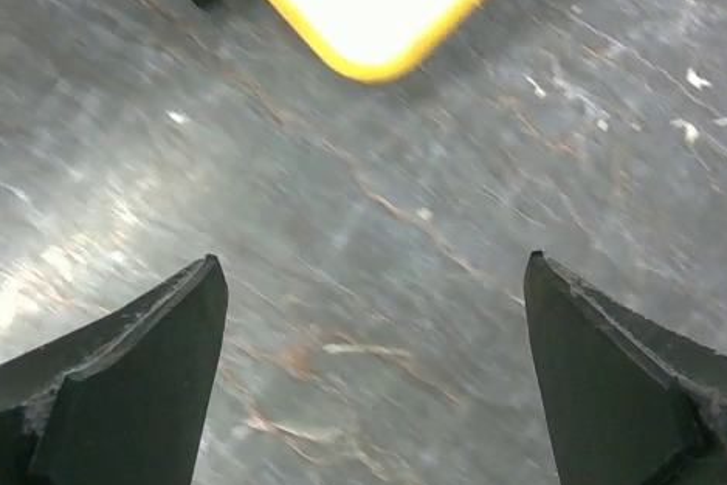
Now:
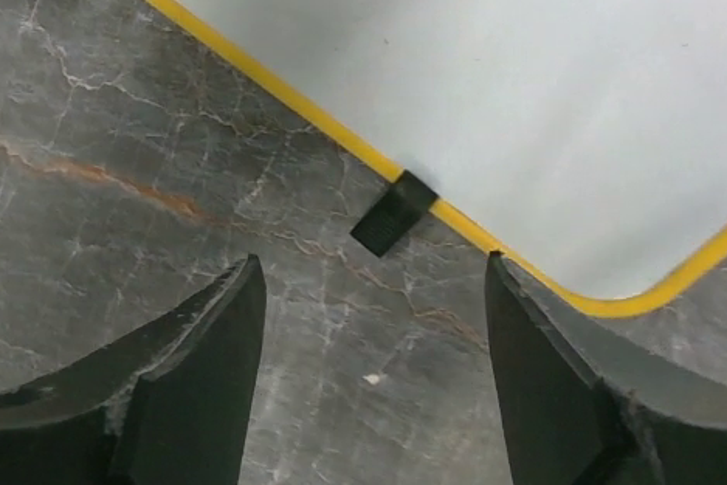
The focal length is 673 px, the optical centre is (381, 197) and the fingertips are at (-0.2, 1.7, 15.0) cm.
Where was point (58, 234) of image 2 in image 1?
out of view
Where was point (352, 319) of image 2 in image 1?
[170, 66]
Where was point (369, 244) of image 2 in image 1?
out of view
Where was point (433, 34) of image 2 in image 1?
out of view
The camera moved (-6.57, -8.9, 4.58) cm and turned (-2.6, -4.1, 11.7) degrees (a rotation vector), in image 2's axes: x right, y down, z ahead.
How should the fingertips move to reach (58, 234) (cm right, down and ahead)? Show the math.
In image 1: out of view, so can't triangulate
Estimated depth ≈ 22.3 cm
Right of the camera = (x − centre x) × depth / focal length = (58 − 381) × 22.3 / 673 = -10.7 cm
Down from the camera = (y − centre y) × depth / focal length = (234 − 197) × 22.3 / 673 = 1.2 cm
From the fingertips = (right, down, depth) − fingertips = (-10.7, 1.2, 22.3) − (-0.2, 1.7, 15.0) = (-10.5, -0.5, 7.3) cm
Is that point where the fingertips would close? no
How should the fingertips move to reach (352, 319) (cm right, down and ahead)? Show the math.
In image 1: (170, 66)
Lens distortion: small
Without the rotation = (170, 66) rotated by (2.6, 4.1, -11.7) degrees = (195, 78)
Parallax in y = 78 − 319 = -241 px
Pixels from centre = 78 − 197 = -119 px
Depth = (focal length × move down − pixels from centre × move ahead) / parallax = (673 × (-8.9) − (-119) × 4.58) / (-241) = (-5989.7 − (-545.02)) / (-241) = -5444.68 / (-241) = 22.6 cm
Right of the camera = (x − centre x) × depth / focal length = (352 − 381) × 22.6 / 673 = -1.0 cm
Down from the camera = (y − centre y) × depth / focal length = (319 − 197) × 22.6 / 673 = 4.1 cm
From the fingertips = (right, down, depth) − fingertips = (-1.0, 4.1, 22.6) − (-0.2, 1.7, 15.0) = (-0.8, 2.4, 7.6) cm
Is that point where the fingertips would close? no
